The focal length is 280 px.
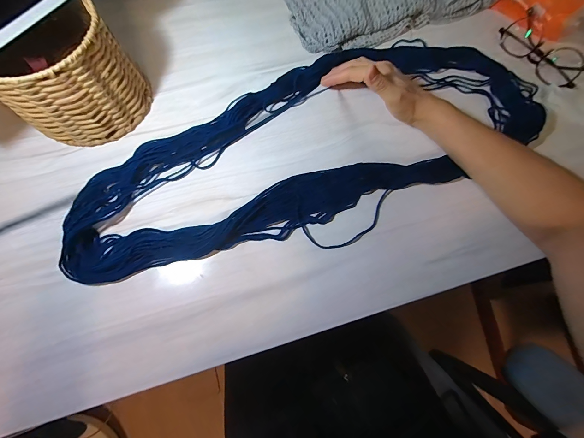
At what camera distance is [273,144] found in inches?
14.33

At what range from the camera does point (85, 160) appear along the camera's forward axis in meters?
0.35

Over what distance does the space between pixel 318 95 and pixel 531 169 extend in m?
0.27

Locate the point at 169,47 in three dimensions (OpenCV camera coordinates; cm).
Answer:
(-17.9, -25.2, 40.4)

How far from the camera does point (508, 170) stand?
0.31 metres

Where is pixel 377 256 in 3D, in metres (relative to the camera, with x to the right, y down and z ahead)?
(0.102, 0.045, 0.332)

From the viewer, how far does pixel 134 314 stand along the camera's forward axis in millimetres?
305

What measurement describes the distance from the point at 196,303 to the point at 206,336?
0.125ft

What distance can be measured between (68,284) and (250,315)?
20.3 cm

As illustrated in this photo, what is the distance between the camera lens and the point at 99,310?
0.992ft

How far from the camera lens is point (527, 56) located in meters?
0.42

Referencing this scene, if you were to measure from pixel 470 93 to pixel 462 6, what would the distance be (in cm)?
15.3

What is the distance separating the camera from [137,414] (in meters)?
0.93

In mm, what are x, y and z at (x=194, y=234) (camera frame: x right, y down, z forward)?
(-111, 18, 315)

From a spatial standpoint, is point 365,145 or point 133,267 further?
point 365,145

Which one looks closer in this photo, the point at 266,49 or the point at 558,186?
the point at 558,186

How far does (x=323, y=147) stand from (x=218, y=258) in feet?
0.64

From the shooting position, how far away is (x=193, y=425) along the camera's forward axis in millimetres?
978

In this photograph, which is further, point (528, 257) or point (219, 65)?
point (219, 65)

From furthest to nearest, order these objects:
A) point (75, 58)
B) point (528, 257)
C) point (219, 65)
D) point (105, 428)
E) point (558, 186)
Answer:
point (105, 428), point (219, 65), point (528, 257), point (558, 186), point (75, 58)

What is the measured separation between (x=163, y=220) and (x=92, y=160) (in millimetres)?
125

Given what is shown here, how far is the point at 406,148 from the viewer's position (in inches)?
14.60

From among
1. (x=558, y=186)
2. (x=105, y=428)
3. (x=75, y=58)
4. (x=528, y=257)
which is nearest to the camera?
(x=75, y=58)
